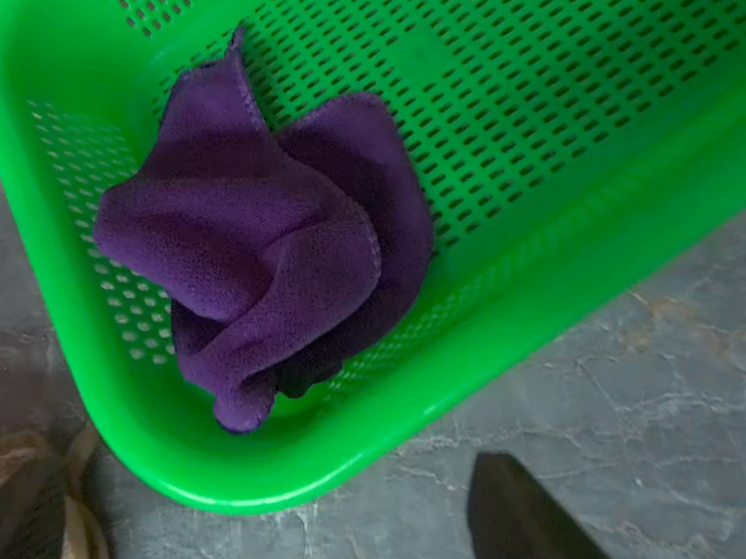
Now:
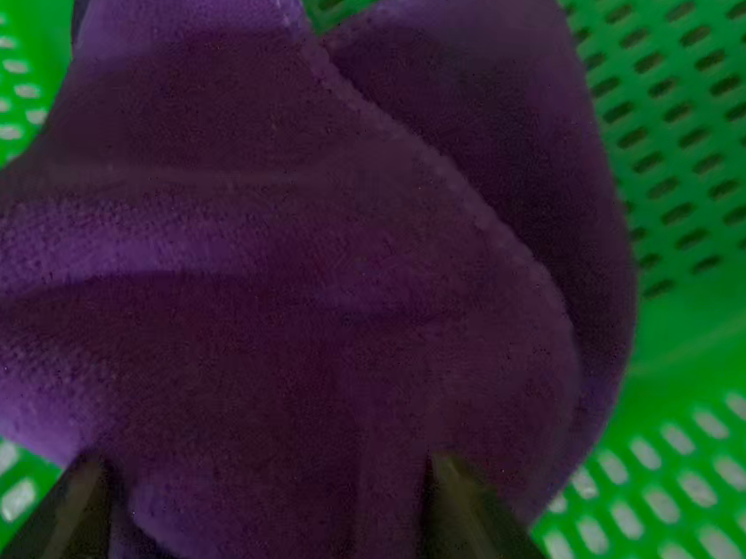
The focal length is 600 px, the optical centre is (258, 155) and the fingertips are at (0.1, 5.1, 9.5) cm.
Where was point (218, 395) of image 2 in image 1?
[214, 253]
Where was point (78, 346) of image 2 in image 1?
[163, 233]
